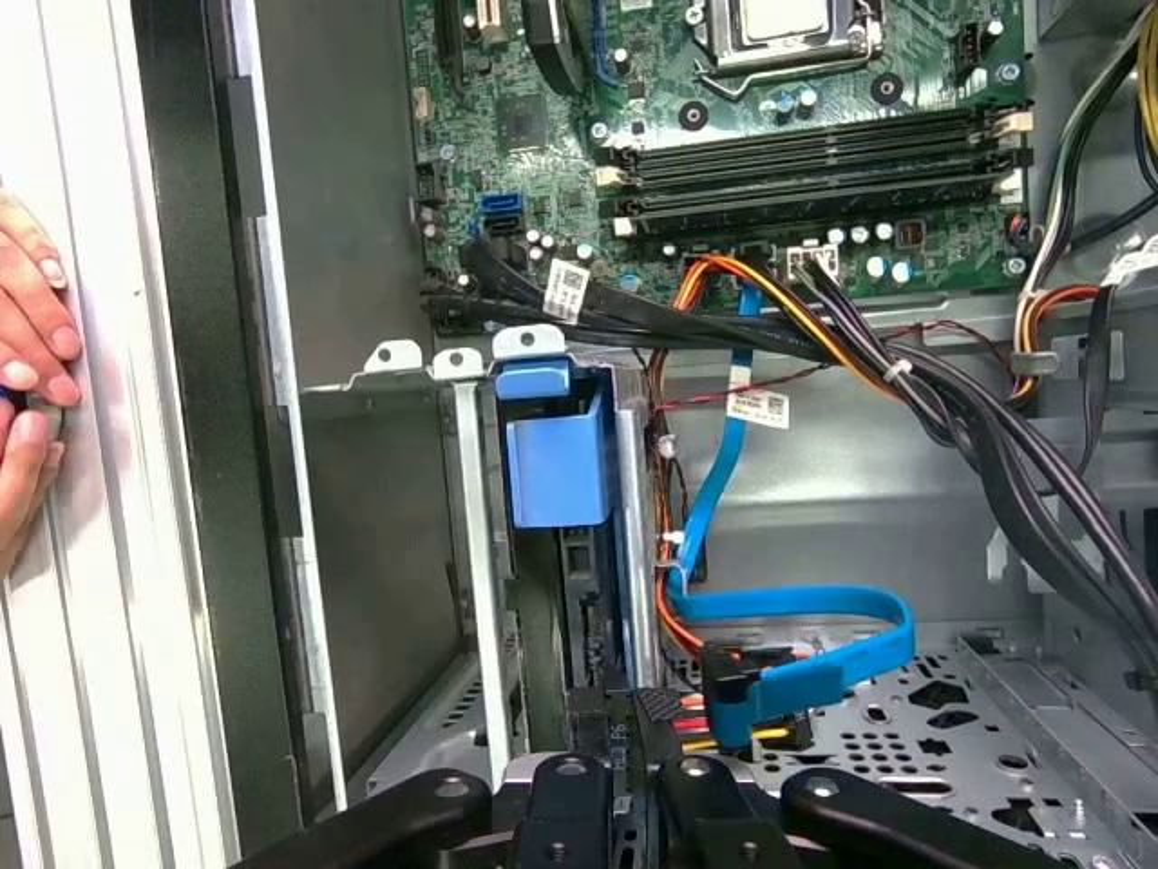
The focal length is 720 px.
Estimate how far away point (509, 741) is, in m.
0.186
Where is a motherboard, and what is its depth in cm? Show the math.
Pixel: (625, 140)
Endpoints: (417, 150), (1026, 150)
Size in pixels = 1026 - 417 = 609 px
True size ≈ 24.0 cm
Depth = focal length * true size / size in pixels = 720 * 24.0 / 609 = 28.4 cm
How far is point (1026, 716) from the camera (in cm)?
23.0
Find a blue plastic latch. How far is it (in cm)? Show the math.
Pixel: (556, 453)
Endpoints: (555, 417), (564, 525)
Size in pixels = sqrt((564 - 555)^2 + (525 - 417)^2) = 108 px
True size ≈ 2.6 cm
Depth = focal length * true size / size in pixels = 720 * 2.6 / 108 = 17.3 cm
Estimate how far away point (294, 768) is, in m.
0.173
